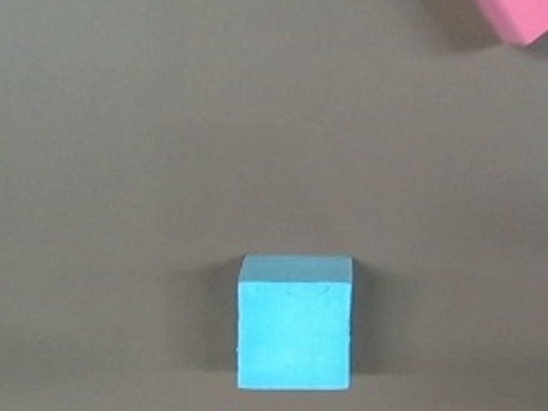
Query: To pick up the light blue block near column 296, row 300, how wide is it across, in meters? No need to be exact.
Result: 0.06
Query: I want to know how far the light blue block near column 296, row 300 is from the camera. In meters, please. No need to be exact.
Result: 0.42
